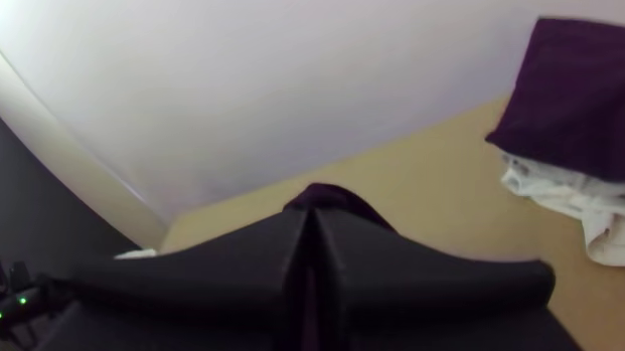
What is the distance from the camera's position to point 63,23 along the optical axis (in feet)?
2.296

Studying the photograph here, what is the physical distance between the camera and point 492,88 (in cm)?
59.7

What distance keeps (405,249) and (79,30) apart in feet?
3.241

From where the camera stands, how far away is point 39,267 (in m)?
1.272

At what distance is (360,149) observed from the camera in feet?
2.605

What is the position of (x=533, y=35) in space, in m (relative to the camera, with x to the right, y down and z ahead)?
(0.268, -0.157, 0.328)

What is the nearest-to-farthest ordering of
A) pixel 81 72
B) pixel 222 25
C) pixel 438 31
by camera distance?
1. pixel 438 31
2. pixel 222 25
3. pixel 81 72

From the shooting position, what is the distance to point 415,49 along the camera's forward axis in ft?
1.905

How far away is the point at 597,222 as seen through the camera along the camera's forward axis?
0.251 meters

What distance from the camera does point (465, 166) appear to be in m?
0.455

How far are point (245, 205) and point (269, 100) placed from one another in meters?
0.245

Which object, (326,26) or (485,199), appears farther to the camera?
(326,26)

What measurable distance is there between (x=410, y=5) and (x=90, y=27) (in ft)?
2.521

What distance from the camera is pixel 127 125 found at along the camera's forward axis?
946mm

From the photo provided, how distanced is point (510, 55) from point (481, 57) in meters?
0.059

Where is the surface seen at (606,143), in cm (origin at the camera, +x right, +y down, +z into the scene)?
(26.7, -1.6, 23.0)

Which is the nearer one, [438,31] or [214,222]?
[438,31]

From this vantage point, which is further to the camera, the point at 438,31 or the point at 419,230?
the point at 438,31

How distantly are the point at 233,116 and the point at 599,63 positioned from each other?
740 mm

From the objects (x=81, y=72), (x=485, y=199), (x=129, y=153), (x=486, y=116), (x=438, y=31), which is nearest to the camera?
(x=485, y=199)

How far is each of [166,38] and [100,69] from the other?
0.971ft

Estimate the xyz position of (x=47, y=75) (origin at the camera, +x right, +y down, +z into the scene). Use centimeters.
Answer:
(-90.3, -29.5, 88.3)

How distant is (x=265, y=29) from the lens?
0.615 meters
